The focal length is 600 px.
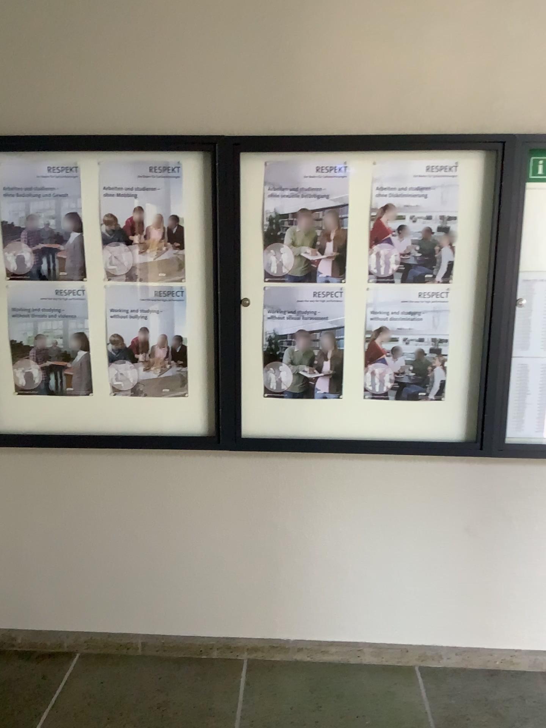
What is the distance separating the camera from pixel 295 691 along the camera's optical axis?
2.24 meters

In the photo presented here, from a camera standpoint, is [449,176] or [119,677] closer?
[449,176]

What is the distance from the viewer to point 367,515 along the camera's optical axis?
2336 millimetres

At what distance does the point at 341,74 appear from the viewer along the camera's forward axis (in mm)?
2051

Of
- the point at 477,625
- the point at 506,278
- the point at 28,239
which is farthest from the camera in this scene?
the point at 477,625

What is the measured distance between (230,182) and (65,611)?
183cm

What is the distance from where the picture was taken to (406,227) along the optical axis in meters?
2.14

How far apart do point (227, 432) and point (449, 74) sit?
4.86 ft

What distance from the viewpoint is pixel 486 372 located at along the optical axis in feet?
7.08

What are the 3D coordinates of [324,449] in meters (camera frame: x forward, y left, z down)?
(2.30, -0.20, 0.36)

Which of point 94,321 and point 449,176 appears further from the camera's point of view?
point 94,321

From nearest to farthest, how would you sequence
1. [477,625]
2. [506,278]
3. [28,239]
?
1. [506,278]
2. [28,239]
3. [477,625]

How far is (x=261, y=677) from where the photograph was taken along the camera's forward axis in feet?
7.56

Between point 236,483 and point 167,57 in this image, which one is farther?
point 236,483

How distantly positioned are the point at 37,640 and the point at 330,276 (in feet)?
6.16

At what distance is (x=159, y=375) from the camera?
2273mm

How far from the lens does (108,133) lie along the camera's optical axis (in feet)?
6.97

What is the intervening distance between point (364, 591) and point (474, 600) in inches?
17.1

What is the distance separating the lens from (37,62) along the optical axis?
2.10 m

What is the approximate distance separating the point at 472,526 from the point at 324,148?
1.51m

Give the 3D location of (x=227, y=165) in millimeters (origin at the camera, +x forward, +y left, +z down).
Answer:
(2102, 154, -665)

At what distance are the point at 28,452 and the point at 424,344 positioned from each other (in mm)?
1568

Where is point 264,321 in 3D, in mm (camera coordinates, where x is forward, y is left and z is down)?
(2215, 27, -127)
